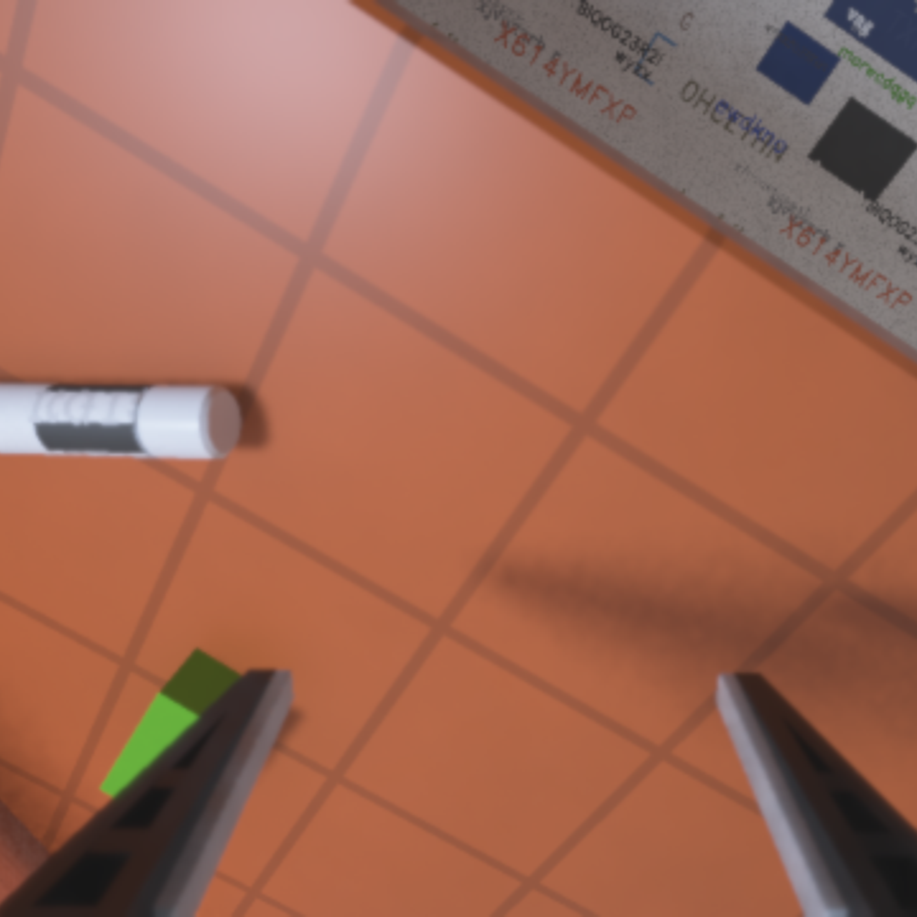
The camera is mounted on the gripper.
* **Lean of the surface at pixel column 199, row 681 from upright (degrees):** 0
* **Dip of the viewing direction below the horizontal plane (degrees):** 62
